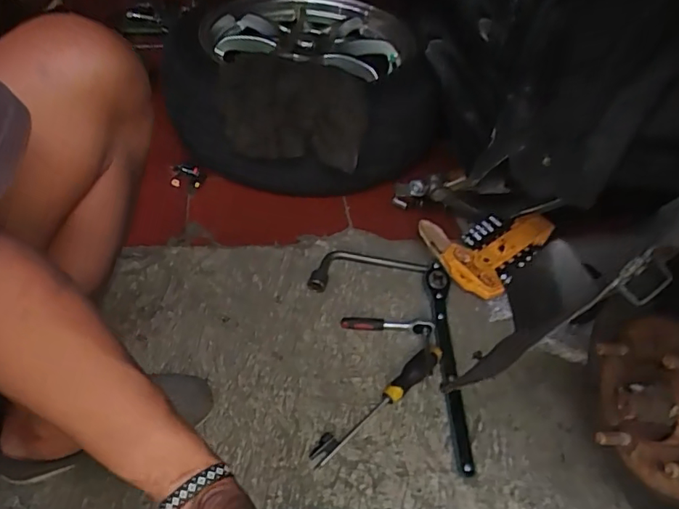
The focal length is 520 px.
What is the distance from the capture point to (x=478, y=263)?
0.93 metres

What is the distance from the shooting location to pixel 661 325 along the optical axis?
468mm

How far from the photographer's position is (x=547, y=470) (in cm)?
75.5

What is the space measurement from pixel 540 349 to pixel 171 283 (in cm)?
60.8

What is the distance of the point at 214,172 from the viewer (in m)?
1.04

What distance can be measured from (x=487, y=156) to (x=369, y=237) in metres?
0.31

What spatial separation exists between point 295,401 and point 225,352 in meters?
0.13

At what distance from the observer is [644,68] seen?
2.015 feet

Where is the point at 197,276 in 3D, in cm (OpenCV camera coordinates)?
(-24.4, 3.7, 87.9)

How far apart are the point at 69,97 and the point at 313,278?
1.795 feet

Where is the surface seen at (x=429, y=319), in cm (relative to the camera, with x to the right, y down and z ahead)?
(14.2, 10.4, 86.5)

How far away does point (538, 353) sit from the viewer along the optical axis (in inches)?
34.00

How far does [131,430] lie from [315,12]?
121.8 centimetres

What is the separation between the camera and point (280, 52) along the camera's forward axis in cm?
106.8

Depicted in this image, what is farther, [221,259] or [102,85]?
[221,259]

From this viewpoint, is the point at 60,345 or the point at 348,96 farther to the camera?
the point at 348,96

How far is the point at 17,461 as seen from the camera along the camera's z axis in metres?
0.60

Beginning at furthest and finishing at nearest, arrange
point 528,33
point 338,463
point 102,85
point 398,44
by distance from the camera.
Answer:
point 398,44 > point 338,463 > point 528,33 > point 102,85

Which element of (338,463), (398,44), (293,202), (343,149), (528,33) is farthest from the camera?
(398,44)

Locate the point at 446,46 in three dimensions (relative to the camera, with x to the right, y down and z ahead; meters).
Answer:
(0.222, -0.438, 1.125)

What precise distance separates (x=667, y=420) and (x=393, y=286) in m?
0.49

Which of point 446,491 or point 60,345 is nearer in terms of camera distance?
point 60,345

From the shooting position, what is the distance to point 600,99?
25.42 inches
